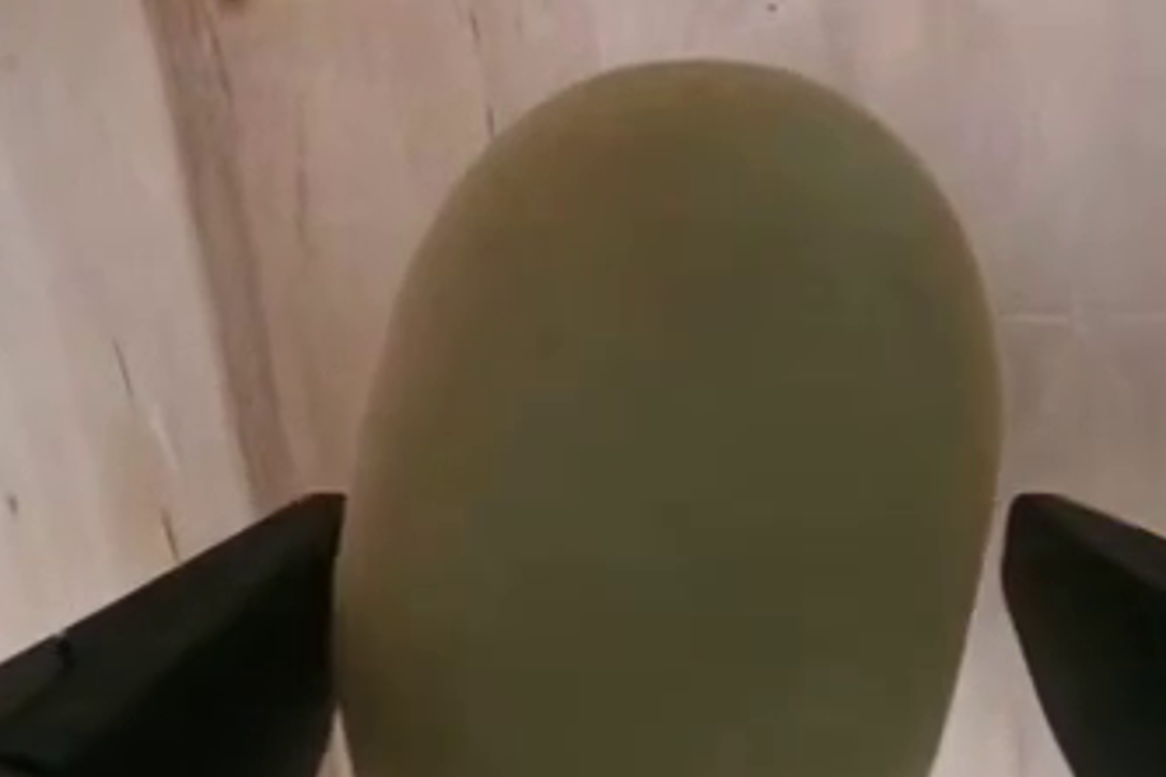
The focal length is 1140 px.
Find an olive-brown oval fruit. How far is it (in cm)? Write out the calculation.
Location: (667, 523)
Edges: (361, 452), (974, 583)
Size in pixels = √((974 - 361)² + (583 - 452)²) = 627 px
True size ≈ 5.0 cm
Distance = focal length · true size / size in pixels = 1140 · 5.0 / 627 = 9.1 cm
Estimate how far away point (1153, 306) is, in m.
0.114
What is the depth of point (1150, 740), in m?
0.084
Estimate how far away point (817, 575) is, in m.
0.085
